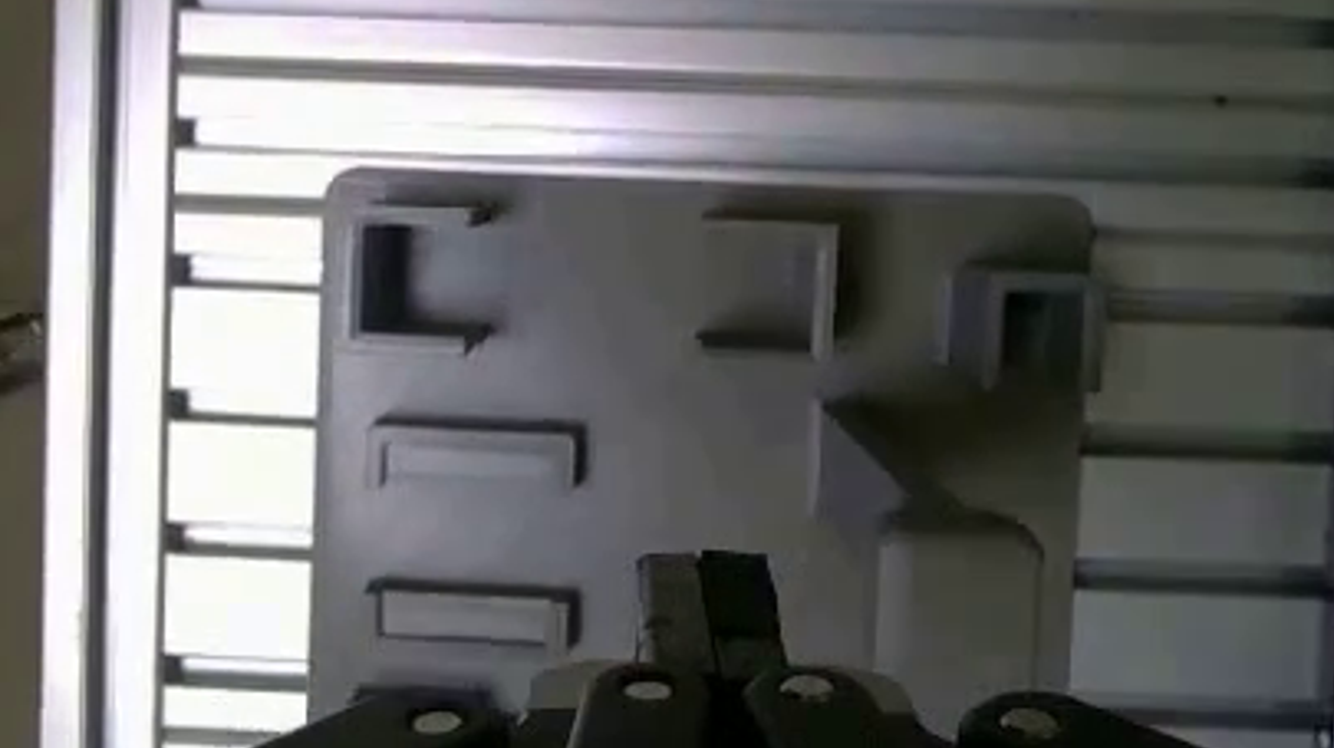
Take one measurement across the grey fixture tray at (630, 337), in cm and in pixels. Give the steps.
Real size ≈ 21.4 cm
Edge pixels: (325, 443), (1078, 468)
Apparent size = √((1078 - 325)² + (468 - 443)²) = 753 px
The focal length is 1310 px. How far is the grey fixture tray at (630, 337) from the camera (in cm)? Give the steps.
Depth = focal length · real size / apparent size = 1310 · 21.4 / 753 = 37.2 cm
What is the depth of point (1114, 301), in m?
0.370
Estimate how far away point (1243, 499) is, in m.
0.372
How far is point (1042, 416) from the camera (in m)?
0.368
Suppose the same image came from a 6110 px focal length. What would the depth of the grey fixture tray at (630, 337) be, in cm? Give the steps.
Depth = focal length · real size / apparent size = 6110 · 21.4 / 753 = 173.6 cm
